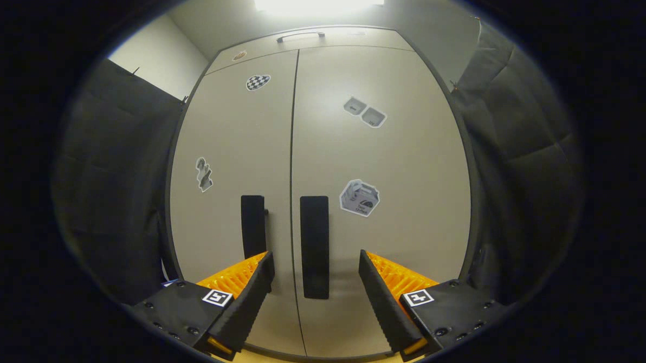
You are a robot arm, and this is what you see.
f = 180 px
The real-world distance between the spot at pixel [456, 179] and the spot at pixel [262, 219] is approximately 0.26 m.
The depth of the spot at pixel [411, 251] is 0.19 m.
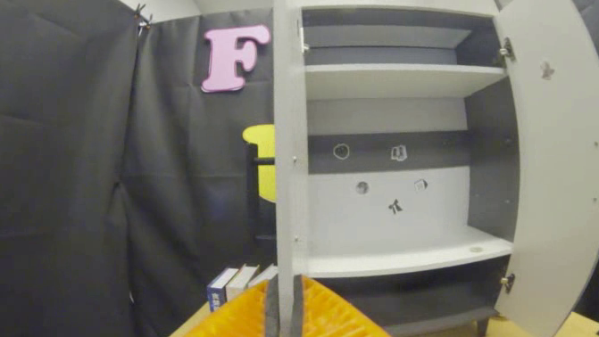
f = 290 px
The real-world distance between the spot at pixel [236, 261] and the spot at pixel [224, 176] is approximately 0.41 m.
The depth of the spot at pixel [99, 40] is 0.80 m.
